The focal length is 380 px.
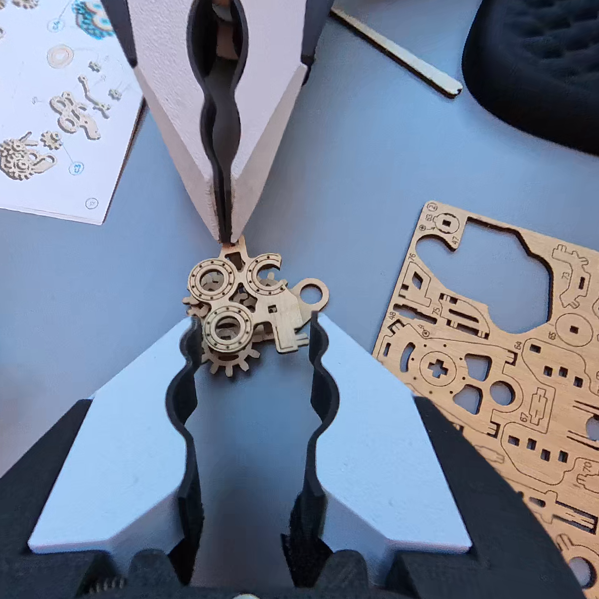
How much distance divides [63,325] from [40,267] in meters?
0.033

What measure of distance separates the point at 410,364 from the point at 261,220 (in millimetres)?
97

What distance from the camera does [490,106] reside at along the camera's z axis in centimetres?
22.7

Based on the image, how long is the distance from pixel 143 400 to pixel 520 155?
219 mm

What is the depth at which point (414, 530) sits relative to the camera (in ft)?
0.203

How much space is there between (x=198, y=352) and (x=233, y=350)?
0.069ft

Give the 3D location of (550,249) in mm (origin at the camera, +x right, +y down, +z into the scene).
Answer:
(114, -20, 195)

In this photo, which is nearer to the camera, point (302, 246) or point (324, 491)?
point (324, 491)

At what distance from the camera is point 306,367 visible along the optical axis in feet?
0.543

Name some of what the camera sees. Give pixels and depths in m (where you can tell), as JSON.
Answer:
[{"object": "grey table", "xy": [58, 292], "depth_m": 0.170}, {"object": "gear assembly", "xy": [248, 308]}]

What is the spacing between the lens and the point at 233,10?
148 millimetres

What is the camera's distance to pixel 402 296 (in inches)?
7.07

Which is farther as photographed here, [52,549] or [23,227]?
[23,227]

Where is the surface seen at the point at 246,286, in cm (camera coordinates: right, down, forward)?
(-2.2, -0.4, 15.3)

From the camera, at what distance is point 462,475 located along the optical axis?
2.89 inches

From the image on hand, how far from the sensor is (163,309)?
0.171 m

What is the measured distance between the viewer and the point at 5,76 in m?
0.216

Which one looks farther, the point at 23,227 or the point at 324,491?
the point at 23,227
